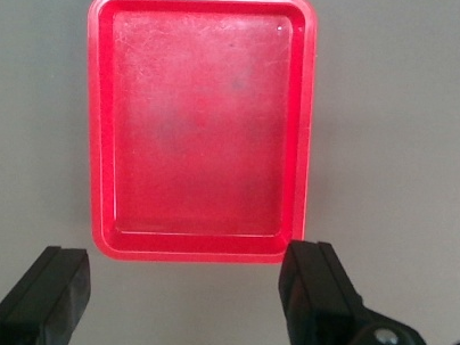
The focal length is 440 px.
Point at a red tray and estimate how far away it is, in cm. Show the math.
Position in the image: (199, 80)
Opposite edges: (91, 123), (310, 128)
Span in the image = √((310 − 91)² + (128 − 123)²) = 219 px
Actual span ≈ 26.2 cm
Depth = focal length × actual span ÷ span in the image = 440 × 26.2 ÷ 219 = 52.6 cm
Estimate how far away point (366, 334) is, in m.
0.126
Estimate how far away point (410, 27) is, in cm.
53.5
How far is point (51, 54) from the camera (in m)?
0.541
